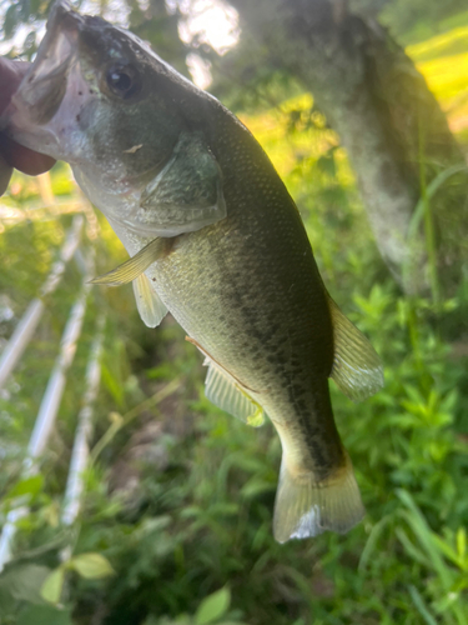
- camera range to the green leaf @ column 91, row 566: 51.2 centimetres.
- extra camera distance the point at column 296, row 480 compared to the point at column 99, row 155: 8.3 centimetres.
- spatial distance the green leaf @ column 91, row 566 to the point at column 296, row 480: 28.0 centimetres.
- dist the point at column 370, row 385 to the point at column 99, row 155: 22.4 centimetres.
